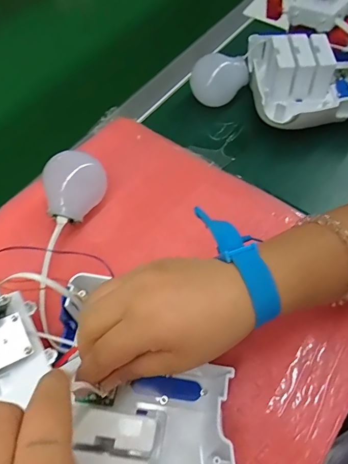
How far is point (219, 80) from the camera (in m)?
0.432
